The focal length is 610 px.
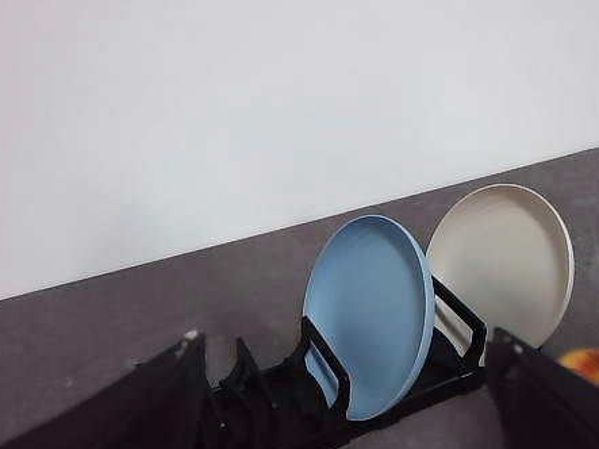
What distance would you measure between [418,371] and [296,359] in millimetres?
168

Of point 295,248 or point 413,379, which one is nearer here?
point 413,379

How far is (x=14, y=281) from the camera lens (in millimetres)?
837

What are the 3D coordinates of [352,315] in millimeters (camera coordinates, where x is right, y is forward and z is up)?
(55, 640, -96)

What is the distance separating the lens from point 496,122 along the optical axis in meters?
0.983

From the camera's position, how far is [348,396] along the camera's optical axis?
579mm

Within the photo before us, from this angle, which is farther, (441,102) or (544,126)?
(544,126)

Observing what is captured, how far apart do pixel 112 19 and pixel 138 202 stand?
237 mm

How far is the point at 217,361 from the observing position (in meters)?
0.709

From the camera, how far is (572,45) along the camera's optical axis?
0.955 m

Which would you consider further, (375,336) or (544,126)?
(544,126)

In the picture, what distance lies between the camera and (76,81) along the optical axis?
750mm

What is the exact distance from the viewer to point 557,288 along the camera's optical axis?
23.24 inches

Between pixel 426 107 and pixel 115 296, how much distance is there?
1.715 feet

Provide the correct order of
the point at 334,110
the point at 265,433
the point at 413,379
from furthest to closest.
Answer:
the point at 334,110 → the point at 265,433 → the point at 413,379

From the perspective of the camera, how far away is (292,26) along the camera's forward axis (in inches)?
31.57

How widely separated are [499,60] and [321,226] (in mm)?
376

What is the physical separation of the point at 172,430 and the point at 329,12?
76.8 cm

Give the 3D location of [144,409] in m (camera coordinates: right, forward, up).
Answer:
(-0.025, 0.100, -0.029)

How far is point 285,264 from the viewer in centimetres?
86.7

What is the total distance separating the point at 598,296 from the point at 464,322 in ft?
0.670

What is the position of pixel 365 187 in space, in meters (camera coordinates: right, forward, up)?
(0.105, 0.963, 0.059)

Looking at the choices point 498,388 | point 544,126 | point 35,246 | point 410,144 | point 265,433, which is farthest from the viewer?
point 544,126
